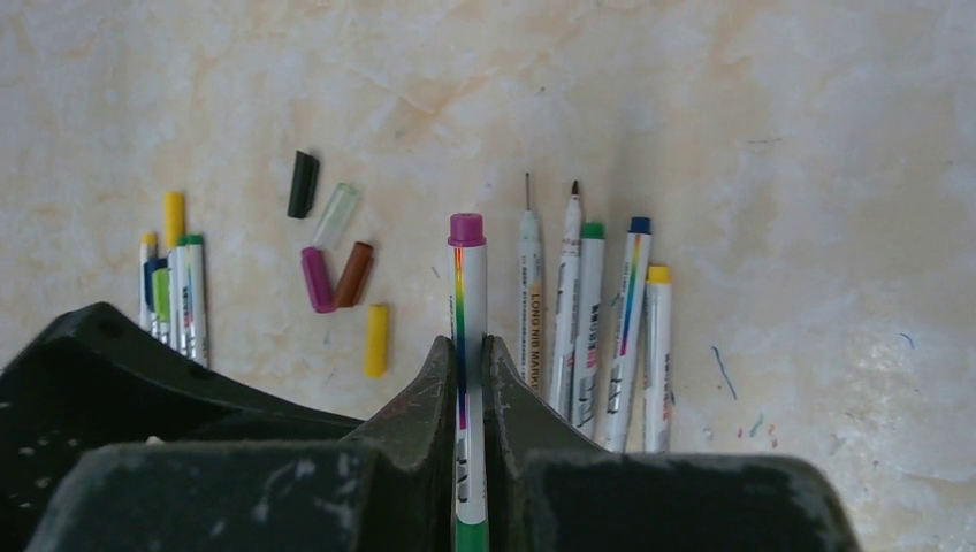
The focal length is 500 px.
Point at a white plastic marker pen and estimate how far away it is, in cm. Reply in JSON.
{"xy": [639, 235], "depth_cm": 22.2}
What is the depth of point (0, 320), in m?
0.502
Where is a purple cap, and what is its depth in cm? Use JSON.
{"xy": [465, 240], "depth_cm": 13.1}
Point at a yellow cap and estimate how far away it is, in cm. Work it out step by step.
Position in the image: (374, 355)
Opposite edges: (373, 377), (379, 304)
Size in the image = √((379 − 373)² + (377 − 304)²) = 73 px
Real size ≈ 4.4 cm
Distance = focal length × real size / size in the image = 500 × 4.4 / 73 = 30.1 cm
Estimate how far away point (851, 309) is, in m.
0.196
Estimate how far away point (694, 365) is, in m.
0.222
